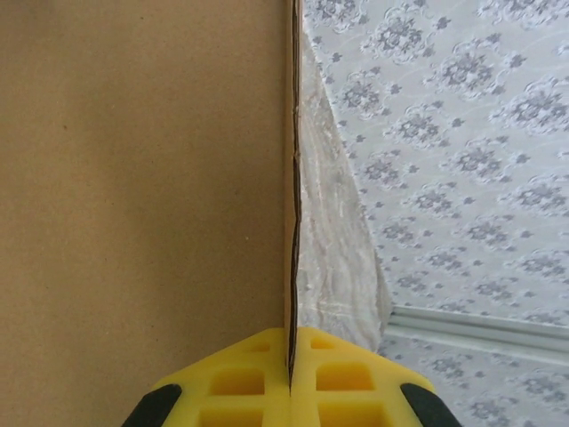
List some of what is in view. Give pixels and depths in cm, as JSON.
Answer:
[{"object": "patterned wall", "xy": [462, 133], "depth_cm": 43.1}, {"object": "box", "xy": [133, 178], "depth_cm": 13.7}]

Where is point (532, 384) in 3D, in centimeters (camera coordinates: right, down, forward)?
(36.6, 25.3, 50.9)

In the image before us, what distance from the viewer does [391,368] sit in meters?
0.068

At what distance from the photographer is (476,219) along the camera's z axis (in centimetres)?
49.0

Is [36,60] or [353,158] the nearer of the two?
[36,60]

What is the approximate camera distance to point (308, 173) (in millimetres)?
415

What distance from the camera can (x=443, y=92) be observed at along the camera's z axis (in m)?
0.413

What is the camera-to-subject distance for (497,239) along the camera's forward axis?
49.4cm

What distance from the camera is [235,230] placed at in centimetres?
12.9

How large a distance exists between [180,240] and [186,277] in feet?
0.048

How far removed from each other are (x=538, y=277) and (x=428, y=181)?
0.706 feet

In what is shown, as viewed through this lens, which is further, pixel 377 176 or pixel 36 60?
pixel 377 176

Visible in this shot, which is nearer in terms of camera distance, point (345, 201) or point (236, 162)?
point (236, 162)

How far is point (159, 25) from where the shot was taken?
0.433 ft

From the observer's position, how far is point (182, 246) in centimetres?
13.5

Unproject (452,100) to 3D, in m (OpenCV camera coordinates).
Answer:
(0.201, -0.136, 0.415)

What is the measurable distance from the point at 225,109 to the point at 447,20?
35.3 centimetres

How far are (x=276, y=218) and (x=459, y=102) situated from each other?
0.383 meters
